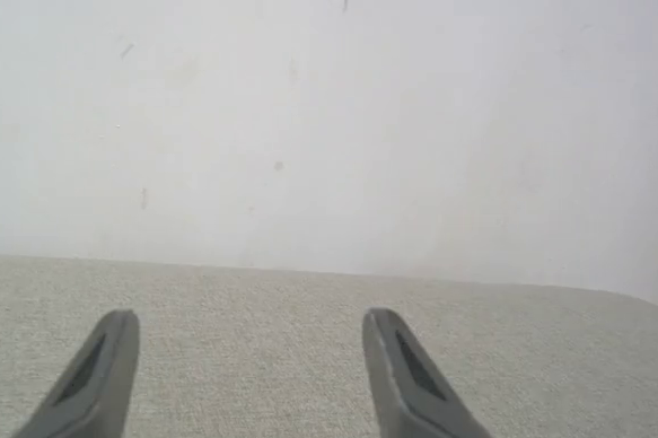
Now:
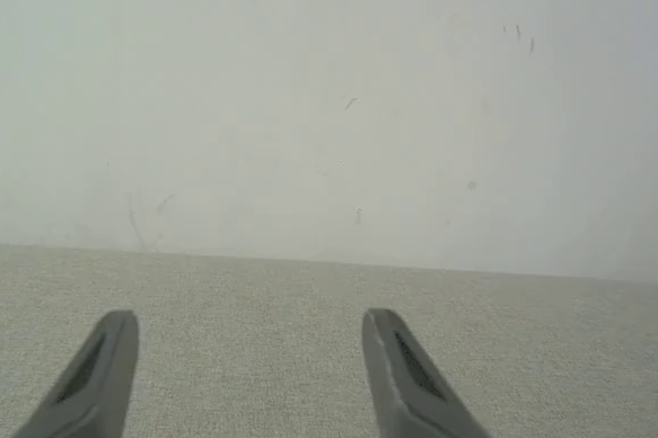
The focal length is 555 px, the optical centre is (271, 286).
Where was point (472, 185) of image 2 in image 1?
[279, 165]
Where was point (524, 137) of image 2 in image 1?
[336, 112]
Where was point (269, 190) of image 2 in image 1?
[19, 157]
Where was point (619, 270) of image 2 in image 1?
[428, 264]
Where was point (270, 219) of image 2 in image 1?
[23, 196]
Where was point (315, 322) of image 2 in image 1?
[32, 367]
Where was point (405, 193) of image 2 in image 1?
[200, 171]
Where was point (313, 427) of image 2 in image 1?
out of view
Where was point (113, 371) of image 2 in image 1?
on the gripper
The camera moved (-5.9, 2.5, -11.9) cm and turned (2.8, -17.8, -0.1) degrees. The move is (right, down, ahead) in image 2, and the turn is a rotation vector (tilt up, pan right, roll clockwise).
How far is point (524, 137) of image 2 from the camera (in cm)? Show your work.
In image 1: (336, 112)
Lens distortion: small
Corrected for the turn = (336, 112) rotated by (-2.8, 17.8, 0.1) degrees = (522, 128)
Parallax in y = 128 - 137 = -9 px, too small to triangulate
Estimated depth: about 61.4 cm
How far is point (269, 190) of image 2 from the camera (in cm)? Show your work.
In image 1: (19, 157)
Lens distortion: small
Corrected for the turn = (19, 157) rotated by (-2.8, 17.8, 0.1) degrees = (208, 195)
Parallax in x = 208 - 269 = -61 px
Pixels from centre = 208 - 271 = -63 px
Depth = (focal length * move right - pixels from centre * move ahead) / parallax = (555 * (-5.9) - (-63) * (-11.9)) / (-61) = (-3274.5 - 749.7) / (-61) = -4024.2 / (-61) = 66.0 cm
